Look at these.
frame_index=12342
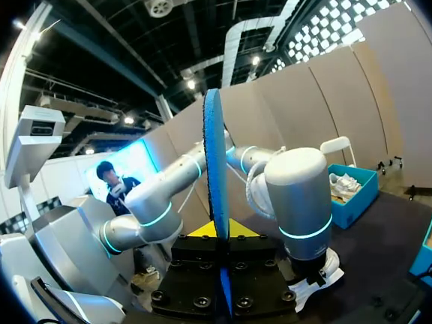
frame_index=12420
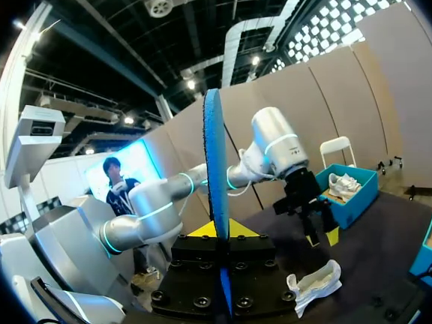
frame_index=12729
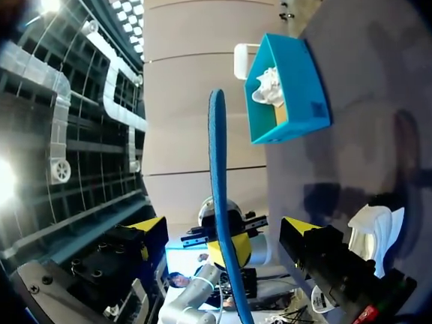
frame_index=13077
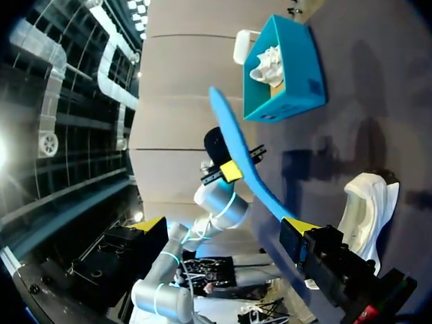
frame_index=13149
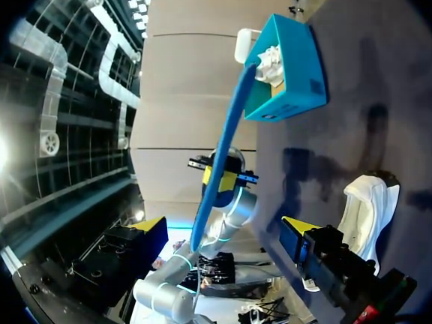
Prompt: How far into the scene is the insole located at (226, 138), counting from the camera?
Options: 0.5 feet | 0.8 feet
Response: 0.5 feet

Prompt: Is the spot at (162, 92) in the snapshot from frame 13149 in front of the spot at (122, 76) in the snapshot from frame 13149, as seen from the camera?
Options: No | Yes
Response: Yes

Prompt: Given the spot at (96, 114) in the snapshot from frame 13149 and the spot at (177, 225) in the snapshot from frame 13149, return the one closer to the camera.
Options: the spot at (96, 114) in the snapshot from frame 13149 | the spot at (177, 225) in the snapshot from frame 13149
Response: the spot at (177, 225) in the snapshot from frame 13149

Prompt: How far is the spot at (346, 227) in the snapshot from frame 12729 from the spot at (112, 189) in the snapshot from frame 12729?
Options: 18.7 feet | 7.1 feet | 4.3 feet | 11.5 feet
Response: 18.7 feet

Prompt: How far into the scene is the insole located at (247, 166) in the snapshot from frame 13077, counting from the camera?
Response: 0.6 feet

